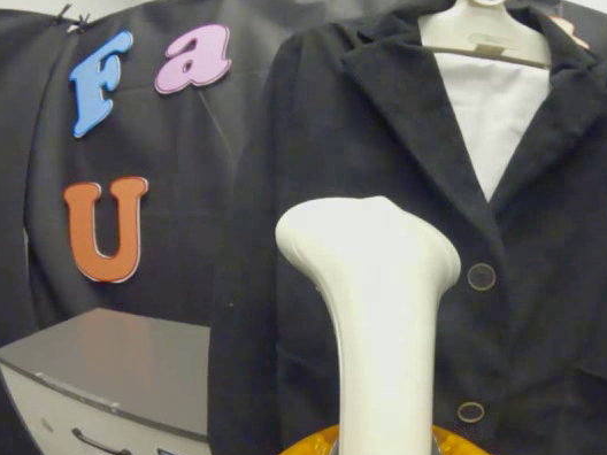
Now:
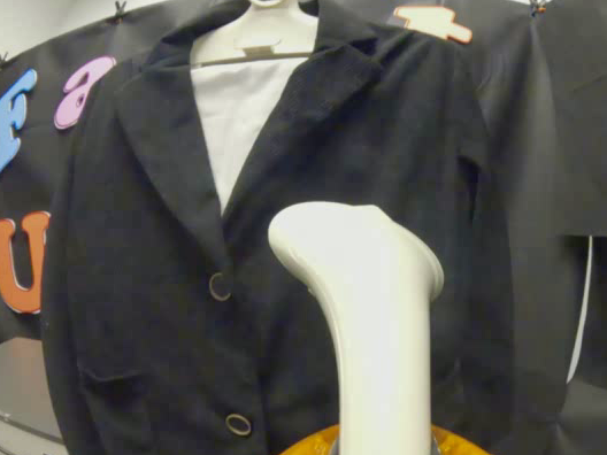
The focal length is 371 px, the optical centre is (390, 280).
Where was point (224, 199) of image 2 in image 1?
[489, 192]
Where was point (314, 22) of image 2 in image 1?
[534, 34]
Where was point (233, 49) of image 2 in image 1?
[465, 42]
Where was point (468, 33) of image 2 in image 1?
[587, 47]
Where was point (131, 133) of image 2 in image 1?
[382, 105]
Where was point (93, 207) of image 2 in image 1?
[325, 176]
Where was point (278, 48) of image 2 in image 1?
[510, 52]
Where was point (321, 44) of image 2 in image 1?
[561, 61]
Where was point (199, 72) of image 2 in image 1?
[441, 57]
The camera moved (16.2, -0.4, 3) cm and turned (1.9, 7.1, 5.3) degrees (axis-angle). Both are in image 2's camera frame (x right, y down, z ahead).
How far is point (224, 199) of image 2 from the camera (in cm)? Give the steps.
Match in image 1: (489, 192)
Lens distortion: too large to triangulate
Estimated depth ≈ 25.3 cm
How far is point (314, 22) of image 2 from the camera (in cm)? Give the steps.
Match in image 1: (534, 34)
Lens distortion: too large to triangulate
Estimated depth ≈ 27.4 cm
